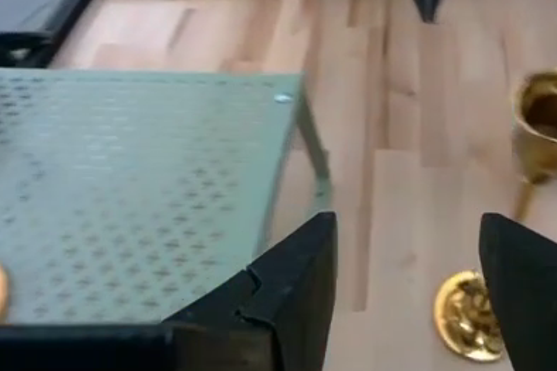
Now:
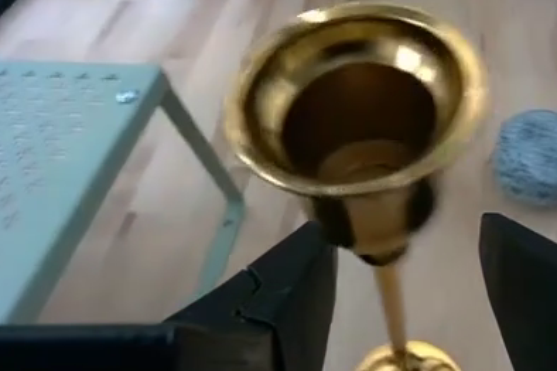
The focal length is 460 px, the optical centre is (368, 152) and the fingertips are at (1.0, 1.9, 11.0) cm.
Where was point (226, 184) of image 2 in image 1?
[320, 163]
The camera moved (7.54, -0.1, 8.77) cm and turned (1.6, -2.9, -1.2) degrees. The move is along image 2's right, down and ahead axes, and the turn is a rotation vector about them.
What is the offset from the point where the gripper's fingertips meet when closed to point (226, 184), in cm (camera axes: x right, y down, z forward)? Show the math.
In image 1: (320, 163)
Lens distortion: small
Corrected for the turn = (320, 163) rotated by (-1.6, 2.9, 1.2) degrees = (343, 175)
Disparity in x = 343 - 226 = 117 px
Pixels from centre = 343 - 368 = -25 px
Depth = (focal length · move right - pixels from centre · move ahead) / disparity = (460 · 7.54 - (-25) · 8.77) / 117 = (3468.4 - (-219.25)) / 117 = 3687.65 / 117 = 31.5 cm
Right of the camera = (x - centre x) · depth / focal length = (226 - 368) · 31.5 / 460 = -9.7 cm
Down from the camera = (y - centre y) · depth / focal length = (184 - 152) · 31.5 / 460 = 2.2 cm
From the fingertips = (right, down, depth) - fingertips = (-9.7, 2.2, 31.5) - (1.0, 1.9, 11.0) = (-10.7, 0.3, 20.5) cm
If I closed now, would that point be between the fingertips? no
